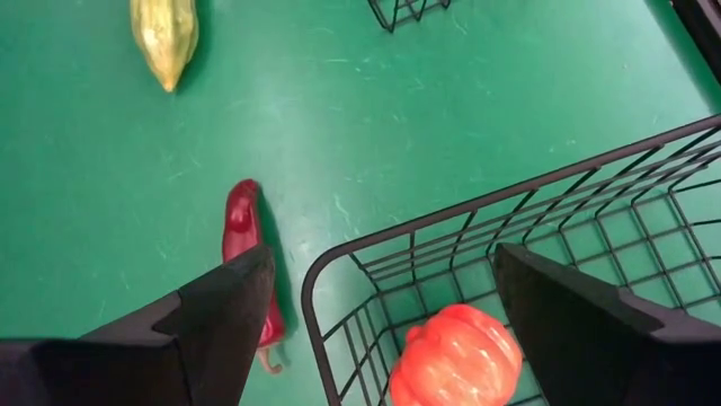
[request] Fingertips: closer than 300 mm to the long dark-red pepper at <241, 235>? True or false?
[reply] True
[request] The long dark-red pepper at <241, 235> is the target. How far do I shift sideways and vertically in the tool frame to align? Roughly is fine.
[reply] Left 9 cm and down 6 cm
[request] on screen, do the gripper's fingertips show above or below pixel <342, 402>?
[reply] Above
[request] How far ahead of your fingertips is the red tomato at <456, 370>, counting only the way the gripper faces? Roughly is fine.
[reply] 6 cm
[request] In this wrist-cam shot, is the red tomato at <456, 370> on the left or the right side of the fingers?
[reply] Right
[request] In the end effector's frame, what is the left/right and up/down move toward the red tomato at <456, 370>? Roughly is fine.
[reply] Right 4 cm and down 10 cm
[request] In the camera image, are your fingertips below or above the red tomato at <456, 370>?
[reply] Above
